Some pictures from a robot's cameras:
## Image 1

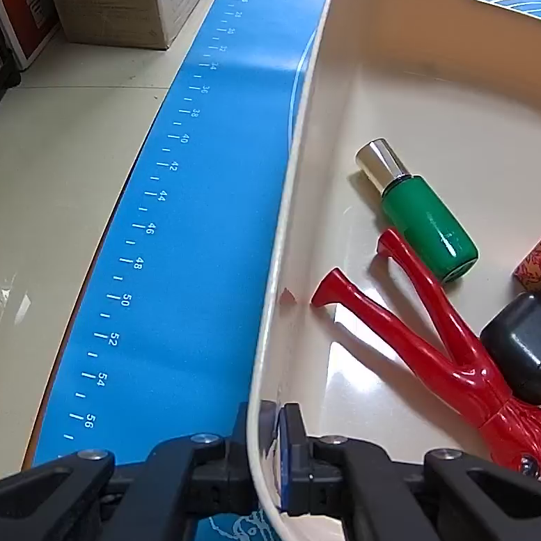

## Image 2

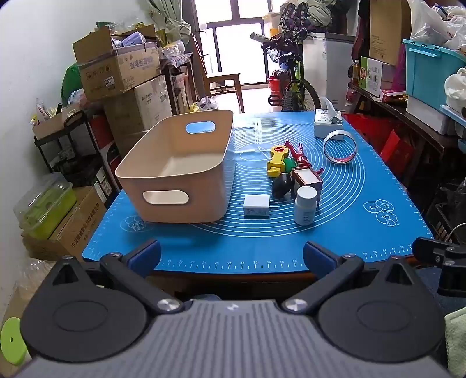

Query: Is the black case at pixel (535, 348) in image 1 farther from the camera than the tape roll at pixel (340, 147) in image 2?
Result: no
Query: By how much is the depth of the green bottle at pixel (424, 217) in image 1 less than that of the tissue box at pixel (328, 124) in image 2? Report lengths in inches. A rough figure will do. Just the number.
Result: 13
